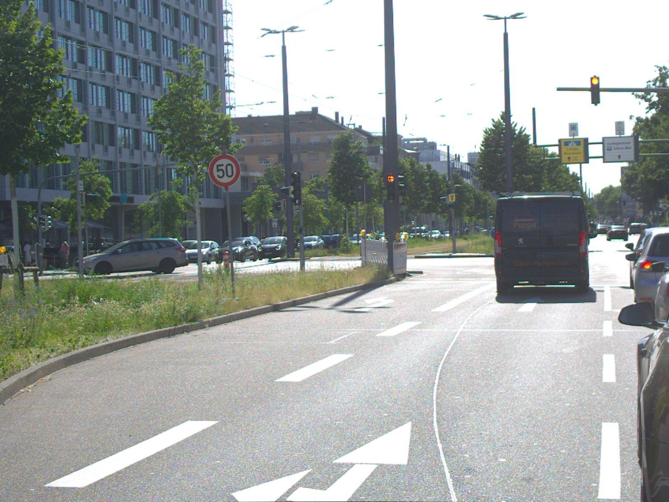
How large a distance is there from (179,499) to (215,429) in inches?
107

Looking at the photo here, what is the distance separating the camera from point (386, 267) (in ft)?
134

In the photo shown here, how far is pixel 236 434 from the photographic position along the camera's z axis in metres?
10.7

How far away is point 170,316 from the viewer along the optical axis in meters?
21.1

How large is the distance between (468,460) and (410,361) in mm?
6995

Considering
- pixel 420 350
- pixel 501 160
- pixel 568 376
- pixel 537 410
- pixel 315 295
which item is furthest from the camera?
pixel 501 160

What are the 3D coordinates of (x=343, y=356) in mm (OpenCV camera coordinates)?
(110, 1232, 16908)

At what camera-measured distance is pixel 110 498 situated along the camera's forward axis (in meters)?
8.17

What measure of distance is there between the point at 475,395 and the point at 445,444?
2926 millimetres

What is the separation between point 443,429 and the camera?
10895 millimetres

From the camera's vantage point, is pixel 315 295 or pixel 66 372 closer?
pixel 66 372

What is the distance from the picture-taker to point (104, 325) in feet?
65.9

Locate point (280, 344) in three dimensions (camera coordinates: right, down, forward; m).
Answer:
(-0.71, 1.22, 18.75)

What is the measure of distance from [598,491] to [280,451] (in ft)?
8.12

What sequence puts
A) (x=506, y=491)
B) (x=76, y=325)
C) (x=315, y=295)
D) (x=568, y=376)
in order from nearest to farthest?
(x=506, y=491)
(x=568, y=376)
(x=76, y=325)
(x=315, y=295)

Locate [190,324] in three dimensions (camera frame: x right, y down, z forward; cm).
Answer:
(-211, 107, 2097)

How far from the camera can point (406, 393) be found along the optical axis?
1319 centimetres

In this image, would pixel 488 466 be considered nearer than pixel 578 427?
Yes

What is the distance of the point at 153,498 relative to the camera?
27.3ft

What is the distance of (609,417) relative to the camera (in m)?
11.4

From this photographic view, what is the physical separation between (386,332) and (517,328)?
2.05m

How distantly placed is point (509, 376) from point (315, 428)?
419cm

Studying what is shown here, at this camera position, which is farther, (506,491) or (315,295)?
(315,295)
